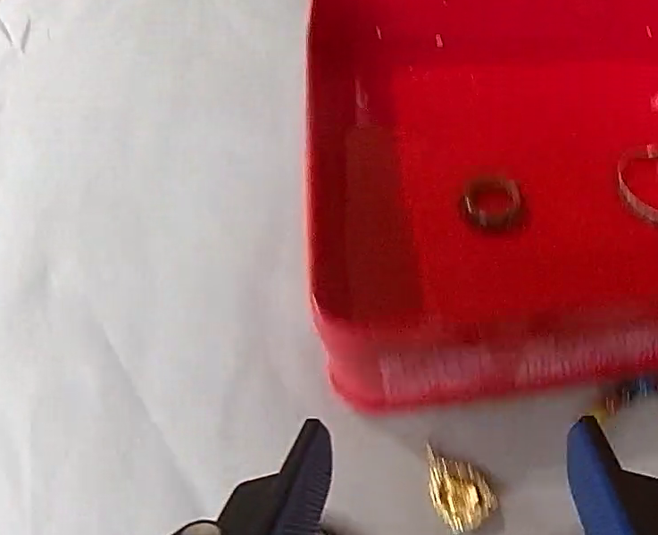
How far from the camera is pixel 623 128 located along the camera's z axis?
0.259m

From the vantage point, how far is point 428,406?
0.186m

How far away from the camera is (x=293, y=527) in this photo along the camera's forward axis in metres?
0.083

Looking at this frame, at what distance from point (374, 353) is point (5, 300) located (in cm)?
20.3

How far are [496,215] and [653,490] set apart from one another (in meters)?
0.164

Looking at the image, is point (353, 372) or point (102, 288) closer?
point (353, 372)

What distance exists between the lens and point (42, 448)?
0.200 meters

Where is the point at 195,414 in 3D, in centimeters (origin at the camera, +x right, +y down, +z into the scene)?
(-5.3, 5.5, 20.1)

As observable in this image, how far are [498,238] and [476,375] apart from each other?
0.084 m

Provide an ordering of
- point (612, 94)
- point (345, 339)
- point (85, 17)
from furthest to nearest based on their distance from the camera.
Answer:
point (85, 17) → point (612, 94) → point (345, 339)

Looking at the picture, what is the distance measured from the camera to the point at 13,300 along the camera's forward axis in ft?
0.797

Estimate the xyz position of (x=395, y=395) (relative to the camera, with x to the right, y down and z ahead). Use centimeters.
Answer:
(2.1, 4.2, 17.5)

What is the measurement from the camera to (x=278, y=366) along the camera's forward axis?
0.208 metres

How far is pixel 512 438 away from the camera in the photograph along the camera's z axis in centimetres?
18.1

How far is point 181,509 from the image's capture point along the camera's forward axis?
0.181m

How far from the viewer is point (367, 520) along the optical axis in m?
0.172

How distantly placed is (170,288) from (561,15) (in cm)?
27.0

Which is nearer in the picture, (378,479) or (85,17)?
(378,479)

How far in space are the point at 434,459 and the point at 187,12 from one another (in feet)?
1.128

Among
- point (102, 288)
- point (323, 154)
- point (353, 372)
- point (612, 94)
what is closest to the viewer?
point (353, 372)

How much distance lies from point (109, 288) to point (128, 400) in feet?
0.185

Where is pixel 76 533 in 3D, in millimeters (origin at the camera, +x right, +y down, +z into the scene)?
(-104, 99, 179)

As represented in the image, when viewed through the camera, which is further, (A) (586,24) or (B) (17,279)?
(A) (586,24)
